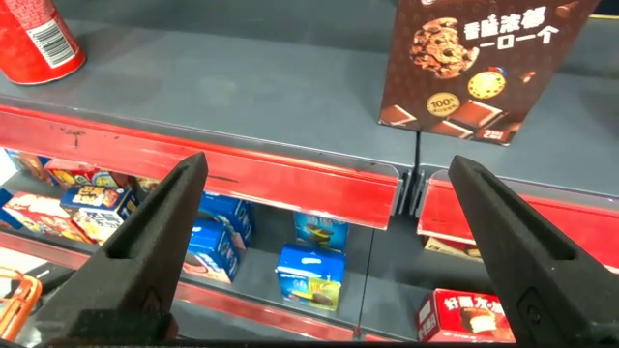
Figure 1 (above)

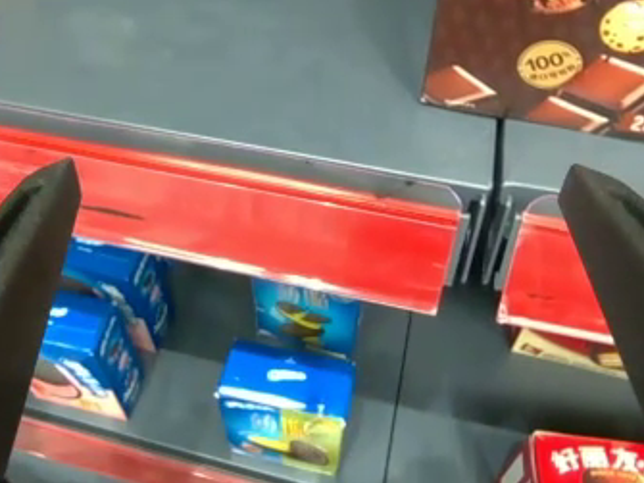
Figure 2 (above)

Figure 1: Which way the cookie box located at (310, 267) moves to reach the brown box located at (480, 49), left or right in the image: right.
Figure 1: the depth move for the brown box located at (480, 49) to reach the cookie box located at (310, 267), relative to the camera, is farther
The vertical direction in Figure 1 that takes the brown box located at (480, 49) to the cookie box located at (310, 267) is down.
